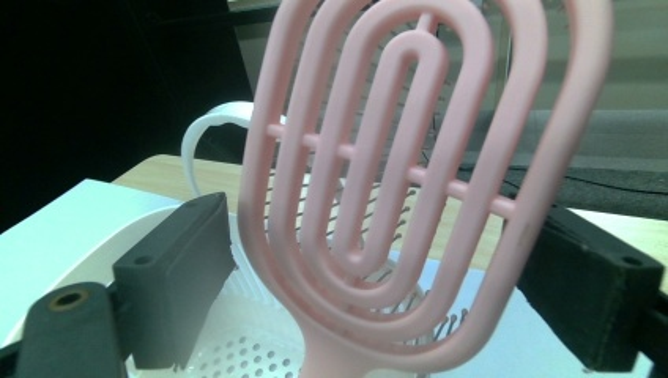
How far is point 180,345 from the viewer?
0.237 ft

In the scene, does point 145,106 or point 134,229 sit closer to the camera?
point 134,229

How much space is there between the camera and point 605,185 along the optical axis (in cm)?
121.8

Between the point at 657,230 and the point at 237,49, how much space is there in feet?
3.780

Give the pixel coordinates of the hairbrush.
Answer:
(347,347)

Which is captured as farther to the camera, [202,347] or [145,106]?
[145,106]

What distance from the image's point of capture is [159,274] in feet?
0.214

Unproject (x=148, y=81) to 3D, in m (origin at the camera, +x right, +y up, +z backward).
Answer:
(-0.724, 0.422, -1.336)

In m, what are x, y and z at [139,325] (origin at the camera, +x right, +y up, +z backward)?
(-0.038, -0.027, -0.067)

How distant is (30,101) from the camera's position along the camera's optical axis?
1.062m

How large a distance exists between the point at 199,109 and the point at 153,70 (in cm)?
21.0

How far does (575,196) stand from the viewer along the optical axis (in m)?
1.216

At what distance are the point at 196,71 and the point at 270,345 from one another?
1251mm

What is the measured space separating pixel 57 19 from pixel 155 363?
1463 mm

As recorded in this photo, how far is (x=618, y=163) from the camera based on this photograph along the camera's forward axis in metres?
1.233

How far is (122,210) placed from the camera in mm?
383

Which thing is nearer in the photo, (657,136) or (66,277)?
(66,277)

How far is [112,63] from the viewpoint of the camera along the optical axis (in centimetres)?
124.8
